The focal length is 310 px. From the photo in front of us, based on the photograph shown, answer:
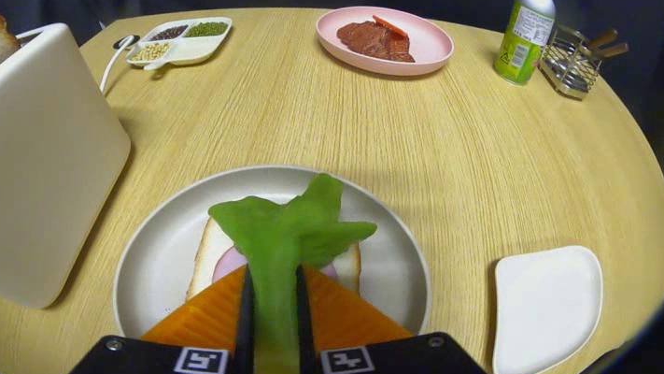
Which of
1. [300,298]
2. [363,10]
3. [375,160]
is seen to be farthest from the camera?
[363,10]

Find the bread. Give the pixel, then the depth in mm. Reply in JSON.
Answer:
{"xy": [205, 256], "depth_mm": 190}

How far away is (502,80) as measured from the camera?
0.396m

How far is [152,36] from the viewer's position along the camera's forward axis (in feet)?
1.305

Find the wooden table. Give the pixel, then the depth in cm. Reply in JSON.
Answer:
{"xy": [455, 153], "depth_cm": 29.1}

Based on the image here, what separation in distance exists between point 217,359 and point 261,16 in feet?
1.995

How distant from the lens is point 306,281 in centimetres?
13.2

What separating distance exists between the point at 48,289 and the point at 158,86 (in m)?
0.311

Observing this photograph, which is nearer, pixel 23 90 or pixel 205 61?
pixel 23 90

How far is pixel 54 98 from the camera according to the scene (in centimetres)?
13.4

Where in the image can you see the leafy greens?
[281,247]

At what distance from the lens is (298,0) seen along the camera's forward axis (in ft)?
1.898

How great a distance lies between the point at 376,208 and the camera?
215mm

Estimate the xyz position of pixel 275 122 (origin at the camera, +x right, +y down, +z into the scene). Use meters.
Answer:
(-0.056, -0.076, 0.301)

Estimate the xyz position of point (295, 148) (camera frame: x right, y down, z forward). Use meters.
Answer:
(-0.034, -0.041, 0.281)

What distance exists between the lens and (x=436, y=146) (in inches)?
11.67

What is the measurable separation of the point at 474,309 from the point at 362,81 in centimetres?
30.9

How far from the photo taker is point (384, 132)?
303 millimetres

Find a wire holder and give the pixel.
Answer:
(571, 64)

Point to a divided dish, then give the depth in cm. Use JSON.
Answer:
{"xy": [178, 42], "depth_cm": 37.4}

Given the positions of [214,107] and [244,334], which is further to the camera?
[214,107]

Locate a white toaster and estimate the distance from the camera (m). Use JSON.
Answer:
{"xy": [16, 162], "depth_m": 0.110}

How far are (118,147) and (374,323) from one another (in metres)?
0.258
